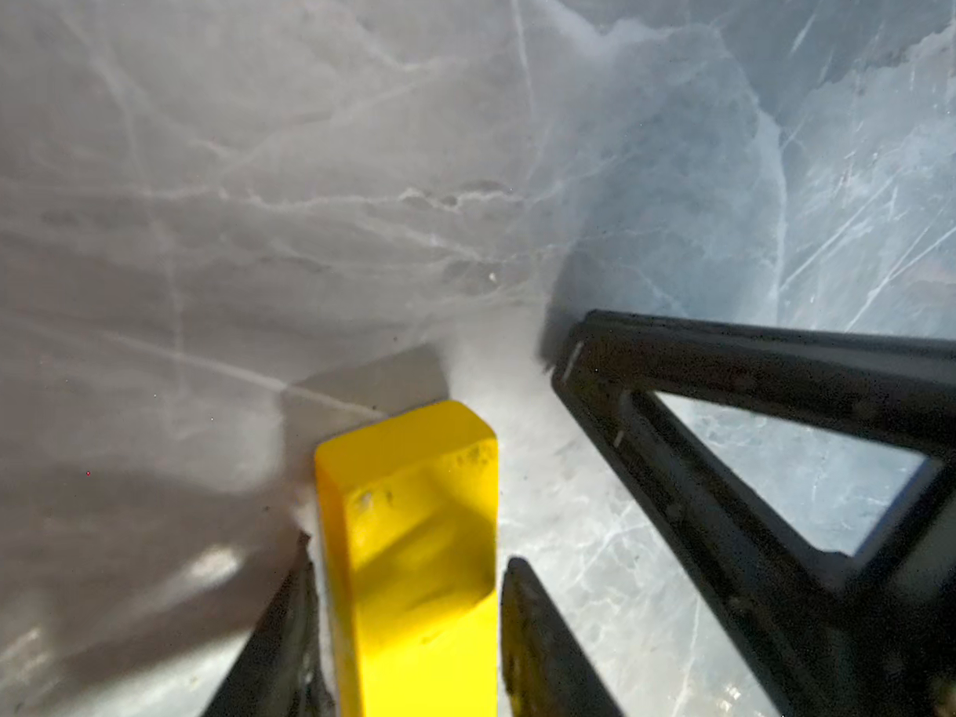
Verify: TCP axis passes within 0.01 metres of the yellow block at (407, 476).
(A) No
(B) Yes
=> A
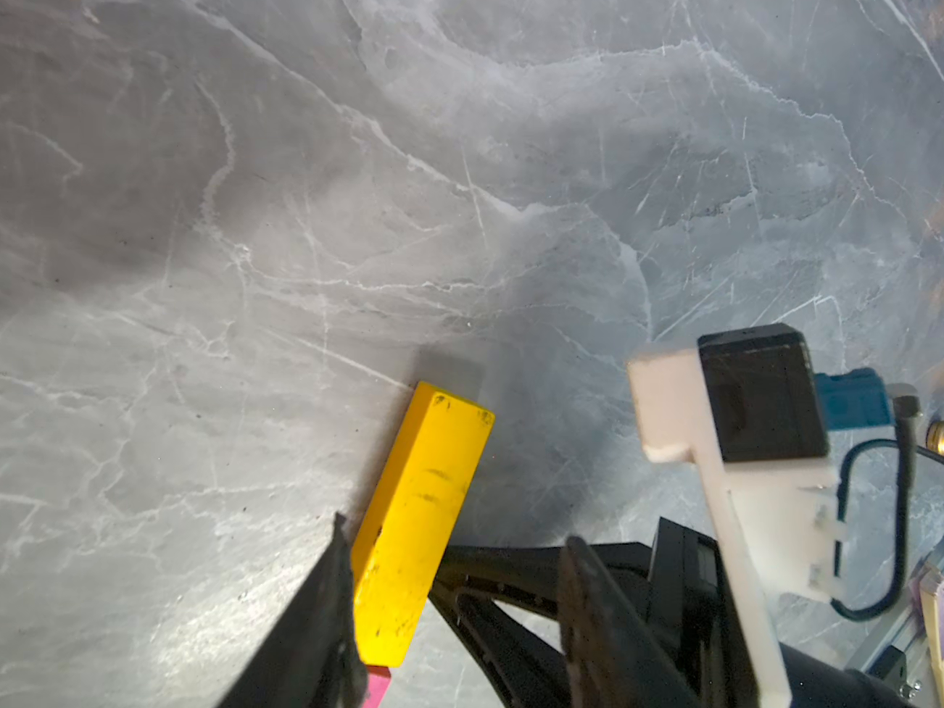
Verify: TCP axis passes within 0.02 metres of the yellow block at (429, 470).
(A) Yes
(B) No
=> B
